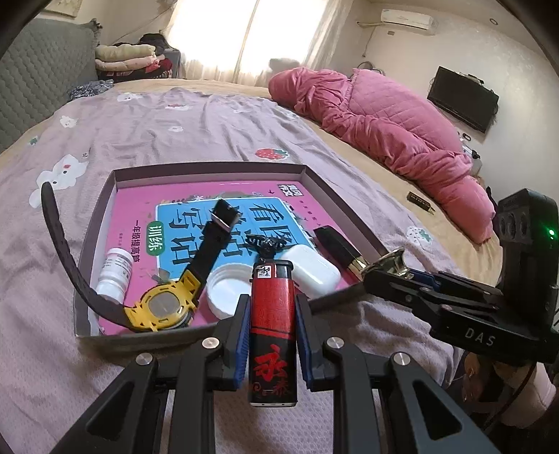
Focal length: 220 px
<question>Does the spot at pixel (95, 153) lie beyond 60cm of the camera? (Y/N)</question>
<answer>N</answer>
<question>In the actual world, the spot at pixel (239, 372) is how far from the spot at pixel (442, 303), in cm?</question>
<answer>Approximately 12.1cm</answer>
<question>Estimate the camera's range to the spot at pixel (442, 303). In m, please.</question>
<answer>Approximately 0.102m</answer>
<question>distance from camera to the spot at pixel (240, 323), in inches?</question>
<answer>Approximately 3.5in</answer>
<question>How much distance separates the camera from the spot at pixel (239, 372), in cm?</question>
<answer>Approximately 6.6cm</answer>
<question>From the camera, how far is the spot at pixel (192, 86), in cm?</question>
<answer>Approximately 100.9cm</answer>
